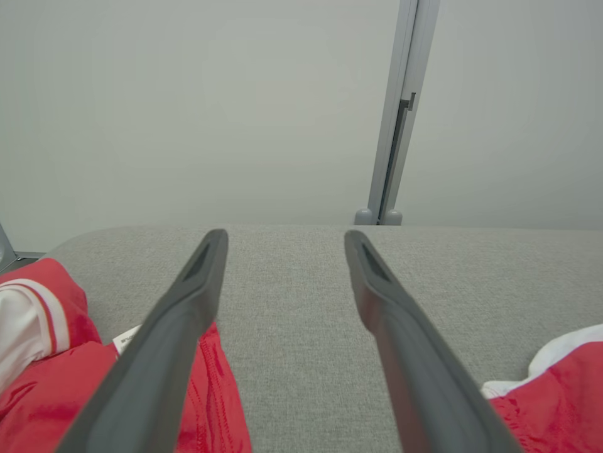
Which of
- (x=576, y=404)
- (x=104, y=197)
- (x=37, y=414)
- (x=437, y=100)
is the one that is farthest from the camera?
(x=104, y=197)

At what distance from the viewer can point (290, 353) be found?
0.24m

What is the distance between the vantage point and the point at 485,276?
0.33 metres

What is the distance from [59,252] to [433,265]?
46.0 centimetres

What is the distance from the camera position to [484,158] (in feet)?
2.17

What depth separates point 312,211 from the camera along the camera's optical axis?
0.74m

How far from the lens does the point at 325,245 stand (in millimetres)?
380

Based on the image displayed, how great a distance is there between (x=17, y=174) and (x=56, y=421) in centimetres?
80.3

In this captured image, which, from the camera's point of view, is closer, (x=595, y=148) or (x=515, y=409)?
(x=515, y=409)

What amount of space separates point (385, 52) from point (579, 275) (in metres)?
0.46

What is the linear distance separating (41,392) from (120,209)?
67.1 cm

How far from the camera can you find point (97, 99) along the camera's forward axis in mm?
605

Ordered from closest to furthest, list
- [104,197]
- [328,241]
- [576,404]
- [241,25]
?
[576,404]
[328,241]
[241,25]
[104,197]

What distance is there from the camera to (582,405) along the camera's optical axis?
0.18 m

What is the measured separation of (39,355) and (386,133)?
633 millimetres

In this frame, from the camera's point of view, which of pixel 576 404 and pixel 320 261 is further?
pixel 320 261

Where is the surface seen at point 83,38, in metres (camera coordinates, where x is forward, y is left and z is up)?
(0.548, 0.414, 0.357)

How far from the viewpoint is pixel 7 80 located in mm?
584

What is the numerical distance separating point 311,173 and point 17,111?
651mm

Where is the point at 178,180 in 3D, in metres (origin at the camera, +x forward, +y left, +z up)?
(0.698, 0.285, 0.106)

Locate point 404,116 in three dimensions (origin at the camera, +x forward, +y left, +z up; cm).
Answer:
(62.5, -21.1, 22.5)

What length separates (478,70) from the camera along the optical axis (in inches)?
22.54

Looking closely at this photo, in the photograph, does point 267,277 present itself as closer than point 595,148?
Yes
